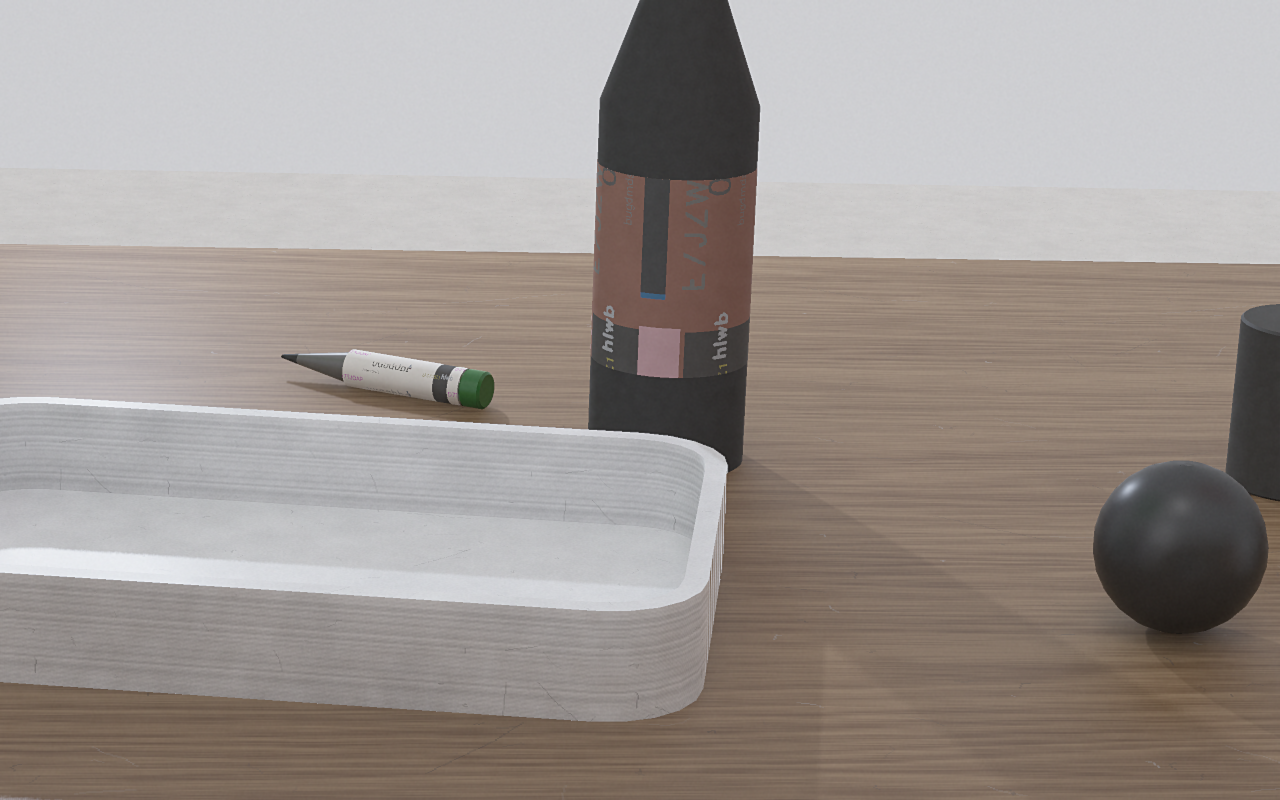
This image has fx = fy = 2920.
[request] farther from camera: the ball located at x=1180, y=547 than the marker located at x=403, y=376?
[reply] No
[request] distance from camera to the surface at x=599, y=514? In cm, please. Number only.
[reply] 103.5
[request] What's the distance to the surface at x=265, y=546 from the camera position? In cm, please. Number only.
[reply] 100.0
